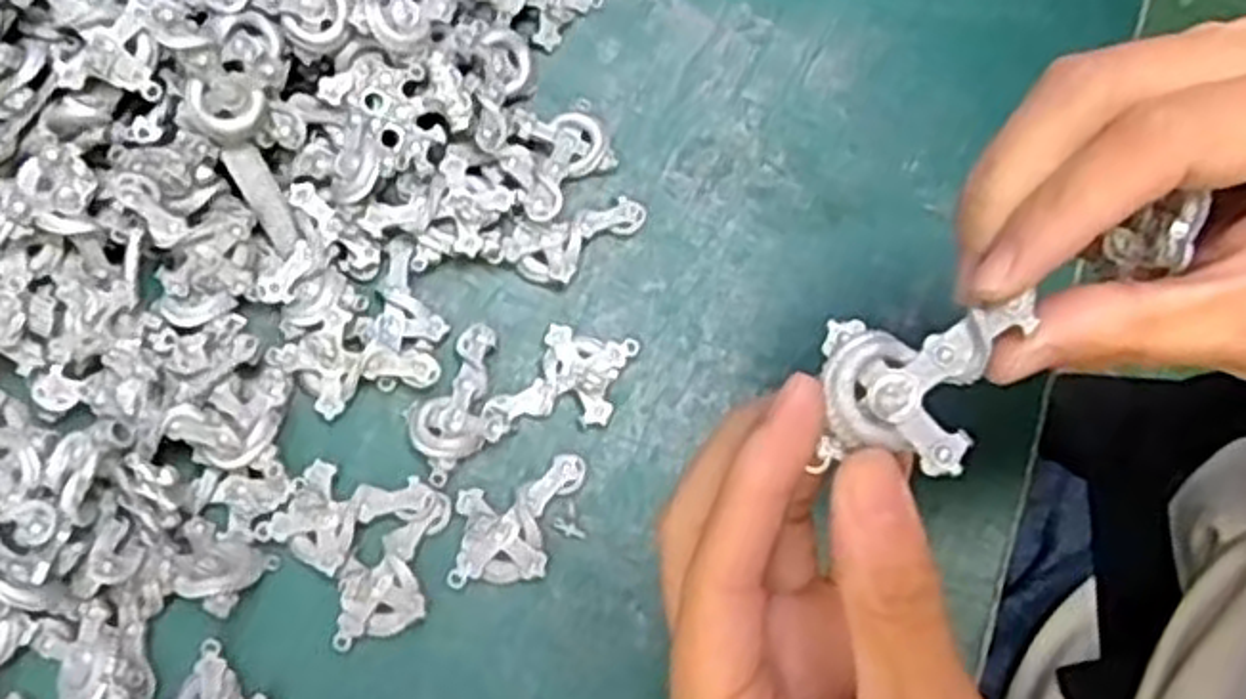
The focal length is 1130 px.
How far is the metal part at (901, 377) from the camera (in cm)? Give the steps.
Opposite edges: (826, 326), (1036, 326)
True size ≈ 3.9 cm
Size in pixels = 1036 − 826 = 210 px
Distance from the camera = focal length × true size ÷ size in pixels = 1130 × 3.9 ÷ 210 = 21.0 cm
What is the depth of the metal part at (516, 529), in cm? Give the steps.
Opposite edges: (448, 585), (582, 459)
True size ≈ 5.6 cm
Size in pixels = √((582 − 448)² + (585 − 459)²) = 184 px
Distance from the camera = focal length × true size ÷ size in pixels = 1130 × 5.6 ÷ 184 = 34.4 cm
